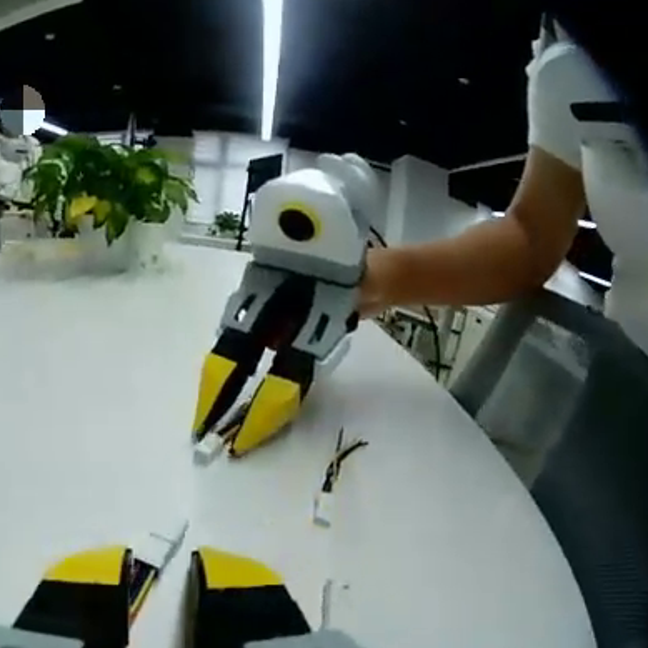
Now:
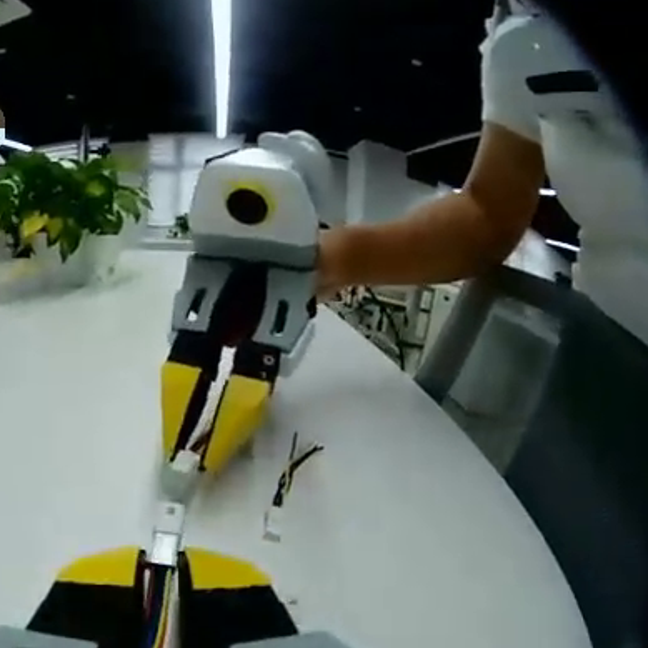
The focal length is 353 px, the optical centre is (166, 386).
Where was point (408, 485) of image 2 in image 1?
[440, 490]
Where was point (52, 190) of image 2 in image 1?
[100, 174]
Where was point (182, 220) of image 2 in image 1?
[221, 219]
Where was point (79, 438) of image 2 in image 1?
[121, 413]
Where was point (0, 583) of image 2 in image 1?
[33, 549]
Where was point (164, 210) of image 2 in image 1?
[205, 206]
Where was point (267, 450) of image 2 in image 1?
[306, 442]
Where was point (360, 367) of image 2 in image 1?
[397, 374]
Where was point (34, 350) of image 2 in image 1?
[75, 327]
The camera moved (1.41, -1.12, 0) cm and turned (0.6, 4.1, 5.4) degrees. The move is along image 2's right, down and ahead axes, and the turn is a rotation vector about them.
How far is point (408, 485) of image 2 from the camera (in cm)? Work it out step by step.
Match in image 1: (440, 490)
Lens distortion: too large to triangulate
Depth ~ 17.9 cm
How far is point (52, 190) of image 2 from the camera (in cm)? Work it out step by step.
Match in image 1: (100, 174)
Lens distortion: too large to triangulate
Depth ~ 58.1 cm
